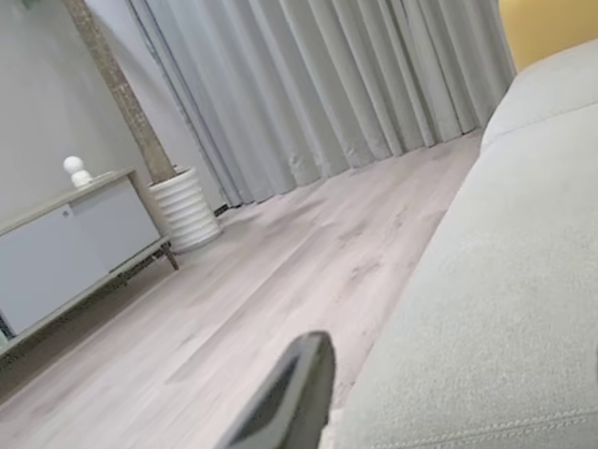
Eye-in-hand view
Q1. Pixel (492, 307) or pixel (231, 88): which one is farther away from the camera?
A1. Pixel (231, 88).

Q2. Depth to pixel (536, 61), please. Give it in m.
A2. 2.55 m.

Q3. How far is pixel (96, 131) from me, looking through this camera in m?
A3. 3.53 m.

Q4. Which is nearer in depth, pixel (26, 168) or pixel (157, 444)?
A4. Pixel (157, 444).

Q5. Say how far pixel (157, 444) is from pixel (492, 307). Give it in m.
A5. 1.16 m.

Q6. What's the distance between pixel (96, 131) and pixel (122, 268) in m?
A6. 0.85 m.

